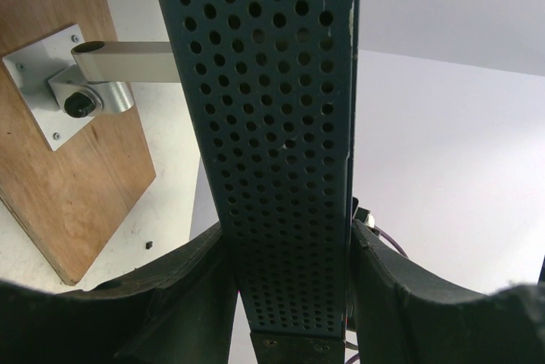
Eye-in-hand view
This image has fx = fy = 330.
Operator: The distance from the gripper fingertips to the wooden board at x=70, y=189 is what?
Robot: The Euclidean distance from the gripper fingertips to the wooden board at x=70, y=189 is 0.355 m.
